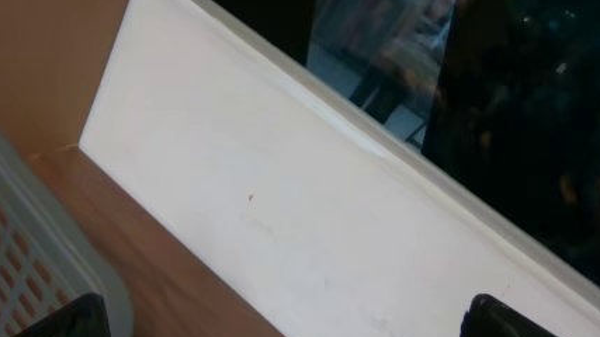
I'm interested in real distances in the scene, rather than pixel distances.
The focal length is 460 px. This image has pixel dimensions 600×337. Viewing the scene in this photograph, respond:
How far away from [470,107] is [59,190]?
660mm

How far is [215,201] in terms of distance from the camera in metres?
0.770

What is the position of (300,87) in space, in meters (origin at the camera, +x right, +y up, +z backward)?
(-0.001, 0.115, -0.650)

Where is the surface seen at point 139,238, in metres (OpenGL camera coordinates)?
(-0.278, -0.120, -0.781)

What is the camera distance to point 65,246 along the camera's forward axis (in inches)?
13.77

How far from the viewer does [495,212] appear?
0.610 metres

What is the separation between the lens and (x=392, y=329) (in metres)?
0.700

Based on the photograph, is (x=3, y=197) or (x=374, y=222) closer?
(x=3, y=197)

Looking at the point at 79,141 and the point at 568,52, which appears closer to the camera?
the point at 568,52

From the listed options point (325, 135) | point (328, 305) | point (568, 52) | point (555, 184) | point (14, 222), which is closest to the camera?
point (14, 222)

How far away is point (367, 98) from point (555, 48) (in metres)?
0.228

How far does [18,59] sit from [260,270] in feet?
1.591

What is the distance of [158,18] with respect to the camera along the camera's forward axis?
2.335 ft

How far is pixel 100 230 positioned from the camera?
747mm

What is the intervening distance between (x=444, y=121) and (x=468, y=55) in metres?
0.088

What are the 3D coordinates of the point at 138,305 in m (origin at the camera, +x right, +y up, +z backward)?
(-0.243, -0.205, -0.678)

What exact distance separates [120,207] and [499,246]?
620mm

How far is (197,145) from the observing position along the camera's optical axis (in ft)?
2.465

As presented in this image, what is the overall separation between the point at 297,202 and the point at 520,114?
330 millimetres

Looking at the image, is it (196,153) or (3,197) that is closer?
(3,197)

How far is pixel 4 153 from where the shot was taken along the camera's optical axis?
0.383 m

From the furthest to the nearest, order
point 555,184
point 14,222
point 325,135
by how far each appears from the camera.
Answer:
1. point 325,135
2. point 555,184
3. point 14,222

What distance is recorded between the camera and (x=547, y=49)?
1.716 feet
